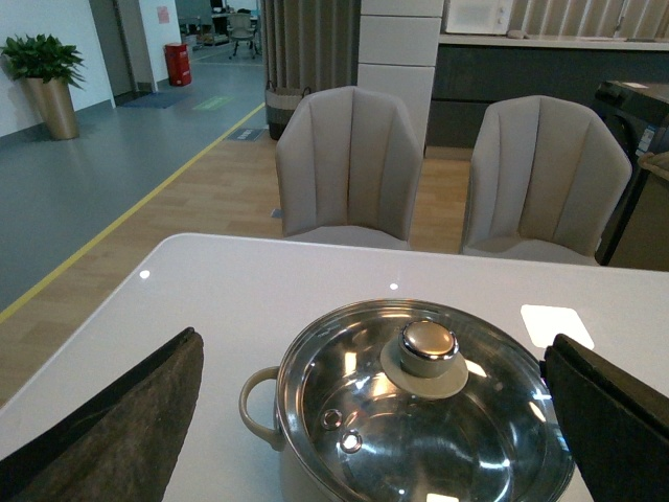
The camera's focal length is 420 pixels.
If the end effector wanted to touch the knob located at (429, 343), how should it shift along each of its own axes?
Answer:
6.5 centimeters right, 15.0 centimeters down and 16.8 centimeters forward
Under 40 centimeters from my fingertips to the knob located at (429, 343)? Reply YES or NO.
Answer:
YES
